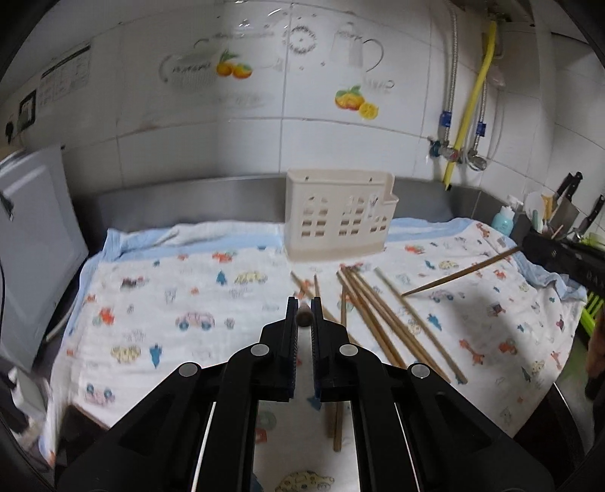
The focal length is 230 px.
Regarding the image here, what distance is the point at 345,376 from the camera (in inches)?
2.84

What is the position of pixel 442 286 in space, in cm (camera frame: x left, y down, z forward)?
(-24.3, 7.2, 35.7)

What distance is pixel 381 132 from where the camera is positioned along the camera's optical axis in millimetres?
441

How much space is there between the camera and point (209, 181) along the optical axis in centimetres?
38.4

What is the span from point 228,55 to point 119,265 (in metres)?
0.423

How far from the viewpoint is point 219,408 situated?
0.051 m

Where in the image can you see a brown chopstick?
(303, 317)

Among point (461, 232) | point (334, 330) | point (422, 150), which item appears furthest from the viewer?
point (461, 232)

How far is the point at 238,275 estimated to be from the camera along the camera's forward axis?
347 mm

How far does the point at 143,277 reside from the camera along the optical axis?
1.024 ft

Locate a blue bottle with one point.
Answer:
(505, 220)

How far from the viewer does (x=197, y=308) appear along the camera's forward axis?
28.3 cm

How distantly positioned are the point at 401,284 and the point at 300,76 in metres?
0.406

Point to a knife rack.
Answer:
(563, 212)

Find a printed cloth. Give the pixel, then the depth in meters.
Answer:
(170, 295), 0.294 meters

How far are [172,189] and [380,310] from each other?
15.85 inches

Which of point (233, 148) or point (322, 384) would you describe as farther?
point (233, 148)

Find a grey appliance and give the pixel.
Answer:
[34, 246]

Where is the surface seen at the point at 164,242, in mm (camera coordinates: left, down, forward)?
(269, -6, 388)

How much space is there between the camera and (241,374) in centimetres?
6.6

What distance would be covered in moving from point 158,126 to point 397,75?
19.33 inches

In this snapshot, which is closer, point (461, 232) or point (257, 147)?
point (257, 147)

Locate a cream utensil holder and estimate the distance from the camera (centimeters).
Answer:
(337,220), 36.1 centimeters
